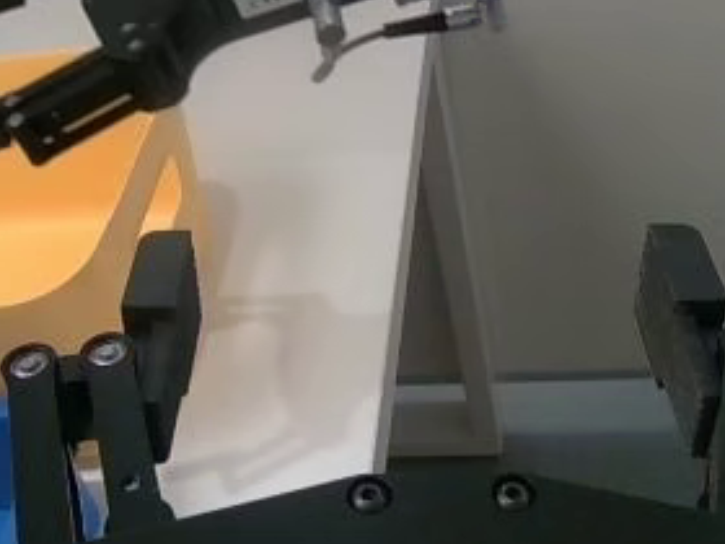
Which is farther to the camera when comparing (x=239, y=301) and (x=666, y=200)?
(x=666, y=200)

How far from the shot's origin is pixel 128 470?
0.147 m

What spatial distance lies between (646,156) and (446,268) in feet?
0.777

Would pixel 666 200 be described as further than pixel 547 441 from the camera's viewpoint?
No

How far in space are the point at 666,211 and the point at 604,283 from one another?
0.387 ft

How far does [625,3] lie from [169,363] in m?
0.801

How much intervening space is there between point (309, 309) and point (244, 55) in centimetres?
28.4

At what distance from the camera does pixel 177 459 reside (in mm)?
493

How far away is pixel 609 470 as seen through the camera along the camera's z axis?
4.204 feet

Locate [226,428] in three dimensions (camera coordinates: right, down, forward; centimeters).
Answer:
(-6.5, 7.4, 50.2)

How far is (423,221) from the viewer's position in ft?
3.472

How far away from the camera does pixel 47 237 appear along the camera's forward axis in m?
0.576

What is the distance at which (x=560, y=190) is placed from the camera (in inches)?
40.69

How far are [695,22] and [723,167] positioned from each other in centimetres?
17.5

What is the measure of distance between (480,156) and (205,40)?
698 mm

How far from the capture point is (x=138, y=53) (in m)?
0.312

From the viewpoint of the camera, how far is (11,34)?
82.2 cm

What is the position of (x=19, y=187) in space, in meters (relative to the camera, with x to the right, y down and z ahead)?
(-0.190, -0.047, 0.567)

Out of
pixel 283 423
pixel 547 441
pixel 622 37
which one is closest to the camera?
pixel 283 423

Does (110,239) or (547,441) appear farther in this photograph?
(547,441)

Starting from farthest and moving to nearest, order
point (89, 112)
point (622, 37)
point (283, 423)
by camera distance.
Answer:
point (622, 37), point (283, 423), point (89, 112)

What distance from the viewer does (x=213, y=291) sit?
0.574 meters

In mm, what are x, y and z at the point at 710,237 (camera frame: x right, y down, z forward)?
(367, -38, 1069)
